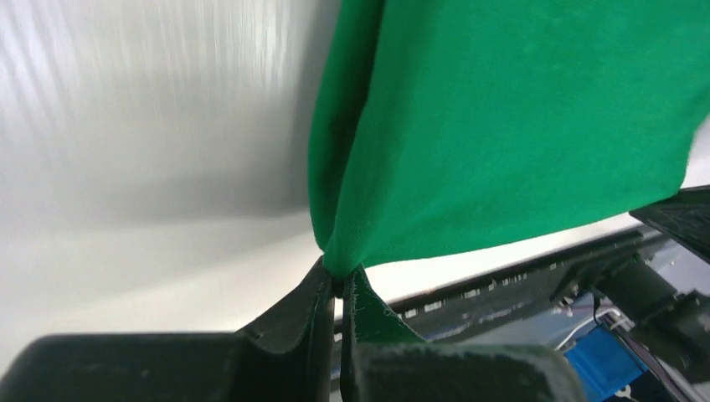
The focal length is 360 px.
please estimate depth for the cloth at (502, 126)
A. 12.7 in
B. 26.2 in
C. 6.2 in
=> C
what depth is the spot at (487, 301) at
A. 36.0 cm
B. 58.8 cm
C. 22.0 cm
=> A
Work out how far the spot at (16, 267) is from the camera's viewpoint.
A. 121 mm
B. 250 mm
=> A
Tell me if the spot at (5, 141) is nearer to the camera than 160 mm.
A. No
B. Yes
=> B
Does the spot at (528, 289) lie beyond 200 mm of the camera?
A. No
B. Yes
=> B
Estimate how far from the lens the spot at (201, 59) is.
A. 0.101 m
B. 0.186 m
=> A
